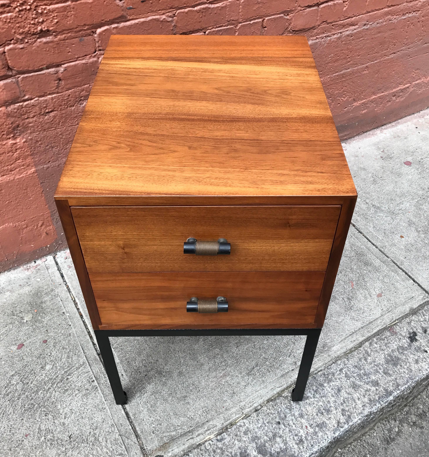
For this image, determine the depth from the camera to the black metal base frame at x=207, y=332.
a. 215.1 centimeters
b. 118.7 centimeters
b.
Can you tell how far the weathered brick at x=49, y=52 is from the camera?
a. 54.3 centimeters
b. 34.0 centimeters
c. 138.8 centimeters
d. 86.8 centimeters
c.
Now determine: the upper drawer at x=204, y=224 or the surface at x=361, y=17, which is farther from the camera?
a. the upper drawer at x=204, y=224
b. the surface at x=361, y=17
b.
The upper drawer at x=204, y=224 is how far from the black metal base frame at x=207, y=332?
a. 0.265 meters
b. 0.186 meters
a.
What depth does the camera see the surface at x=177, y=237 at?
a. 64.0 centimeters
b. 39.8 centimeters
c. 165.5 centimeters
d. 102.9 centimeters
d.
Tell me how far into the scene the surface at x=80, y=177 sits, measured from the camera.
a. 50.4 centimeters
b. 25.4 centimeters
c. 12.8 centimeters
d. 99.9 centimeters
d.
